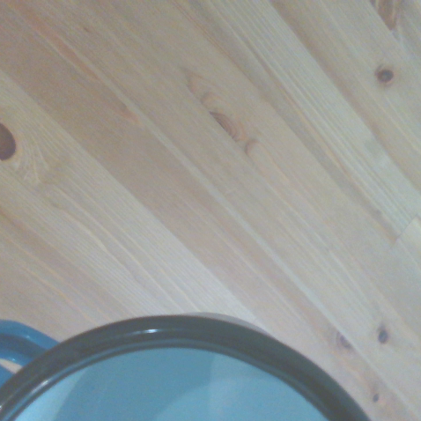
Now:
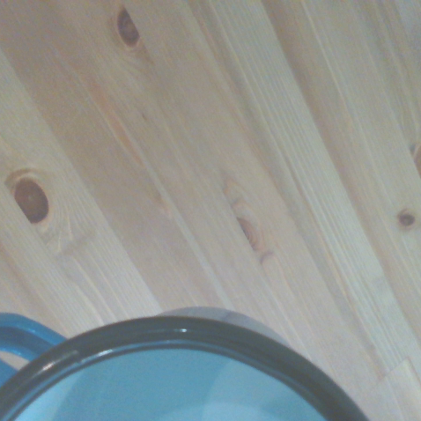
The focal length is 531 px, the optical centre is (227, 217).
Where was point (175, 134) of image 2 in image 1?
[122, 38]
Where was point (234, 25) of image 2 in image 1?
out of view
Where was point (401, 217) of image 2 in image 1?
[378, 74]
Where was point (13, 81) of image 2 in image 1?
out of view
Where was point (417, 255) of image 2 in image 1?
[403, 111]
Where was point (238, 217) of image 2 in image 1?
[210, 112]
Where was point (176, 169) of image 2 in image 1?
[133, 75]
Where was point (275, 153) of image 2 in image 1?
[231, 36]
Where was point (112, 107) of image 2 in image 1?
[49, 24]
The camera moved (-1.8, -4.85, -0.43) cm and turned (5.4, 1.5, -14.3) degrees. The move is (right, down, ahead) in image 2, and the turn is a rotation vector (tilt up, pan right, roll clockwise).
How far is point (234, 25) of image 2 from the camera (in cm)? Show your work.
Match in image 1: out of view, so can't triangulate
Depth ≈ 43.3 cm
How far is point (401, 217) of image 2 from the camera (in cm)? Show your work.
Match in image 1: (378, 74)
Lens distortion: small
Without the rotation = (378, 74) rotated by (-5.4, -1.5, 14.3) degrees = (384, 166)
Shift in y = 166 − 217 = -51 px
Pixels from centre = 166 − 217 = -51 px
Depth = (focal length × move down − pixels from centre × move ahead) ÷ shift = (531 × (-4.85) − (-51) × (-0.43)) ÷ (-51) = (-2575.35 − 21.93) ÷ (-51) = -2597.28 ÷ (-51) = 50.9 cm
